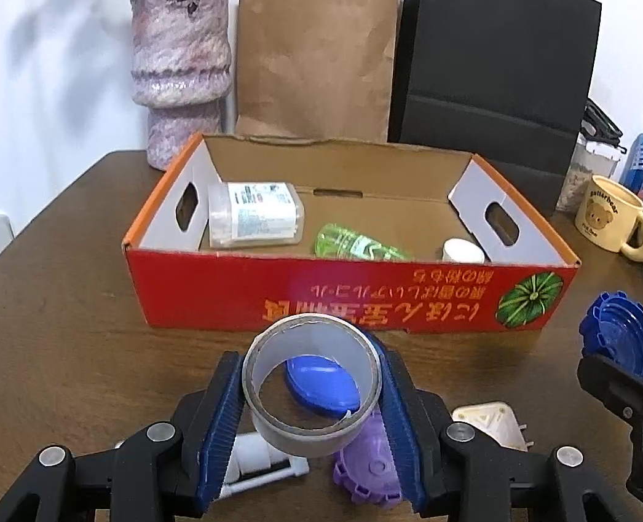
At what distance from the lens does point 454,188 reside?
1.461 ft

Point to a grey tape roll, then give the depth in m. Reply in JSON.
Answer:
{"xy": [313, 382], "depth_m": 0.214}

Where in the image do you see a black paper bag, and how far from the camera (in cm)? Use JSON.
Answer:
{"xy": [497, 69], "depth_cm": 37.7}

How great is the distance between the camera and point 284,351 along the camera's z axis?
0.132m

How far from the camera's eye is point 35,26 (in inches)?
15.81

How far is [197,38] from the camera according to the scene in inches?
14.16

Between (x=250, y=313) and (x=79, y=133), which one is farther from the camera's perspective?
(x=79, y=133)

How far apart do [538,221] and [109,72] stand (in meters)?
0.608

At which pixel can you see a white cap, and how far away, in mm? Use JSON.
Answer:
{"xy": [463, 250], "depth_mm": 339}

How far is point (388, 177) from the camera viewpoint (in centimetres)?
43.4

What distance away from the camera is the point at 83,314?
0.819 ft

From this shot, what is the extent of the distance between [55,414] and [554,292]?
36.3 centimetres

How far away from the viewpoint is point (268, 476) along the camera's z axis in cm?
16.5

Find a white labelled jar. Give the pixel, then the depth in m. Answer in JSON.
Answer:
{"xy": [252, 223], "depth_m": 0.314}

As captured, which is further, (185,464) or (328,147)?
(328,147)

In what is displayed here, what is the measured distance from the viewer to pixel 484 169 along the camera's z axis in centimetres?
39.5

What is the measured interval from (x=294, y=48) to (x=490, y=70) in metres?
0.241

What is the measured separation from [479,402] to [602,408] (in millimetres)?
114

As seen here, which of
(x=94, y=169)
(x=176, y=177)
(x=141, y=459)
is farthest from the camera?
(x=94, y=169)

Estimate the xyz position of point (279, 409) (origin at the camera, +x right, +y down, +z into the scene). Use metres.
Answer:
(-0.024, 0.088, 0.211)

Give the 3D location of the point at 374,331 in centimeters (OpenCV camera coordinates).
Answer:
(3.8, 5.1, 26.9)

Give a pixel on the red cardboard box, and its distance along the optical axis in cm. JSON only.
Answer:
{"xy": [349, 296], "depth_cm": 23.9}

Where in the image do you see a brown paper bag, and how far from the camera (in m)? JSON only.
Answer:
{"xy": [315, 57], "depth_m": 0.419}
